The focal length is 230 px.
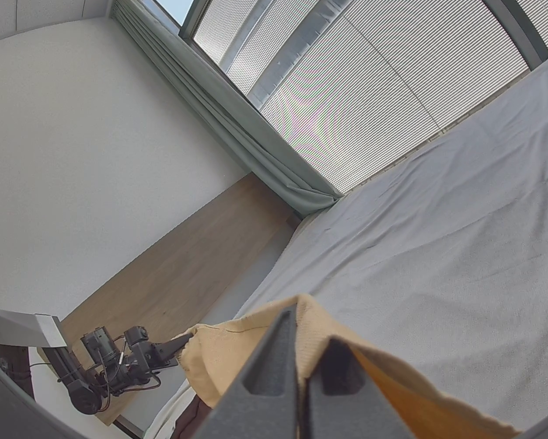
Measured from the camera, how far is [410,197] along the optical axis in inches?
25.70

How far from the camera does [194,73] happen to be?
1245 mm

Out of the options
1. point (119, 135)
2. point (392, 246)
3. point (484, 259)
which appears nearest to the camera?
point (484, 259)

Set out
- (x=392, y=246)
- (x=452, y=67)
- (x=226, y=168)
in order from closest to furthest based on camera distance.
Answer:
1. (x=392, y=246)
2. (x=452, y=67)
3. (x=226, y=168)

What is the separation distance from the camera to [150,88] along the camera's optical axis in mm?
1376

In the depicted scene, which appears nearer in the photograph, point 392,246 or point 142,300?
point 392,246

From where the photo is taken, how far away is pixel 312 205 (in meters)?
1.325

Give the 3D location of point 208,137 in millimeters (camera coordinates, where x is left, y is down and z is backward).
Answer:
(466, -559, -1503)

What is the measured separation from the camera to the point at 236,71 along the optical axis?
127.5 centimetres

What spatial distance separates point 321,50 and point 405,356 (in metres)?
1.280

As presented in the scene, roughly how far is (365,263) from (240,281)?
0.739 meters

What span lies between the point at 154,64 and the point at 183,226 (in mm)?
1389

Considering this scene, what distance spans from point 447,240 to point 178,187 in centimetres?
124.8

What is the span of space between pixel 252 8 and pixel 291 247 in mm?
1413

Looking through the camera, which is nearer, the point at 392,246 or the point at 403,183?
the point at 392,246

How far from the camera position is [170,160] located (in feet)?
4.172

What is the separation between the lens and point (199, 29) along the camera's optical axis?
4.084 ft

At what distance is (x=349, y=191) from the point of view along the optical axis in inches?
50.75

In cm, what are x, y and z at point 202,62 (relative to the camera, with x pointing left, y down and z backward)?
(48.8, -98.5, -123.0)

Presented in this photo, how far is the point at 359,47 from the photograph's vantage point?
2.847 feet

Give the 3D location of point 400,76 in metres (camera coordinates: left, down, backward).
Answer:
(-0.602, -0.674, -0.847)

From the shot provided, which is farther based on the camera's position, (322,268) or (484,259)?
(322,268)

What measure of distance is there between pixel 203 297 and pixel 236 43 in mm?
1456
